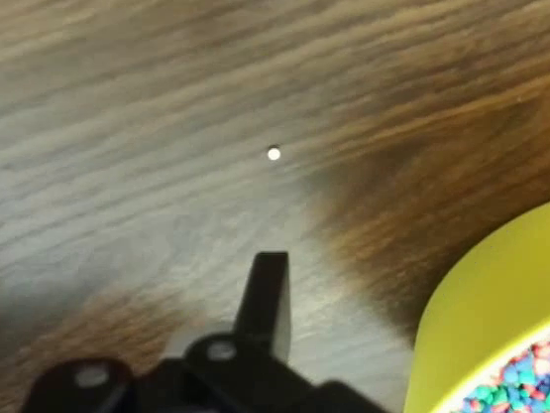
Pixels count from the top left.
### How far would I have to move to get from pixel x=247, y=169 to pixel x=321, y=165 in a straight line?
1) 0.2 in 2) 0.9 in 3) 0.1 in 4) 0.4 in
2)

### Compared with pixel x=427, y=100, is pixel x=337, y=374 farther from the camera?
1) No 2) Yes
2)

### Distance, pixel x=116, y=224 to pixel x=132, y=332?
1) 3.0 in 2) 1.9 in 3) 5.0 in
2)

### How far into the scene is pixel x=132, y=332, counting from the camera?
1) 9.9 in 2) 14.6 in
1)

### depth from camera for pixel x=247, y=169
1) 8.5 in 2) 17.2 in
1)

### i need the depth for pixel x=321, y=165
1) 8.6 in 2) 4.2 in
1)

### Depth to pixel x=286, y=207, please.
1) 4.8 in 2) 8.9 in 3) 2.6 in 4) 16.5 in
2)

